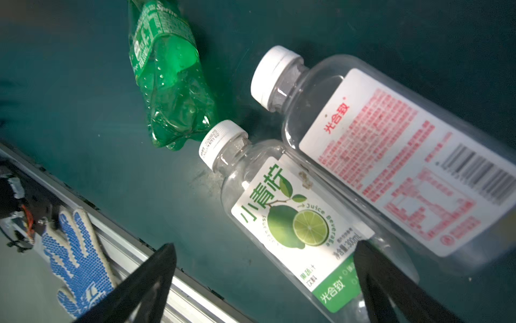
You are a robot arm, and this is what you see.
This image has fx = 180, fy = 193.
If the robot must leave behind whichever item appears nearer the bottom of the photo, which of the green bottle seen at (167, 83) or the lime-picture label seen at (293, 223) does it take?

The green bottle.

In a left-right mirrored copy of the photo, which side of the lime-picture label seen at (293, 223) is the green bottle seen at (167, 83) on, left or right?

Right.

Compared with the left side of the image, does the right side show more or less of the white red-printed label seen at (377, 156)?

More.

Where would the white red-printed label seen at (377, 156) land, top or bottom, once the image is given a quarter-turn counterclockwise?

Top.

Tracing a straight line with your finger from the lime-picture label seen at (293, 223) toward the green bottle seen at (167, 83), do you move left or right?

Left.

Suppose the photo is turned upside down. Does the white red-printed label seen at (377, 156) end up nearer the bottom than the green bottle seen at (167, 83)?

No.

